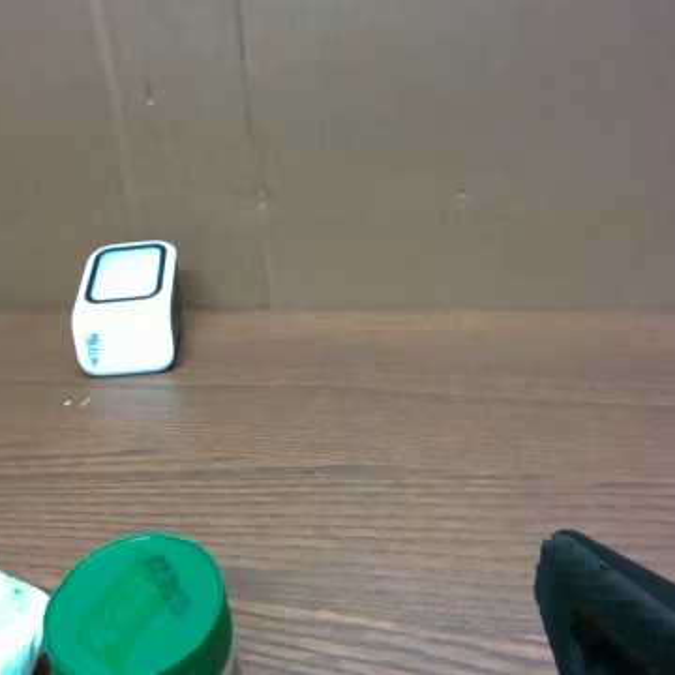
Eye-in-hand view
Input: Where's the jar at [135, 621] relative to the claw, left or right? Answer in a sentence.
Output: To line up with the jar at [135, 621], the gripper must shift left.
Input: what is distance of the jar at [135, 621] to the camera
Answer in a sentence.
Output: The z-distance from the camera to the jar at [135, 621] is 21.1 cm.
Input: Using the camera on the wrist, should the hand be nudged up or down to point right at the jar at [135, 621]? Answer in a sentence.
Output: For the jaws to point directly at the jar at [135, 621], the camera frame direction is down.
